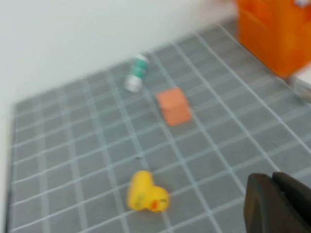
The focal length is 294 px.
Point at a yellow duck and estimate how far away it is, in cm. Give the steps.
Location: (145, 192)
Endpoints: (147, 209), (151, 173)
Span in the image = √((151 - 147)² + (209 - 173)²) = 36 px
Physical span ≈ 4.4 cm
Depth = focal length × physical span / span in the image = 294 × 4.4 / 36 = 35.9 cm
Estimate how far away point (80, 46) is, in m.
0.554
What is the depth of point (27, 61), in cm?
54.3
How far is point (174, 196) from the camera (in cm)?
37.0
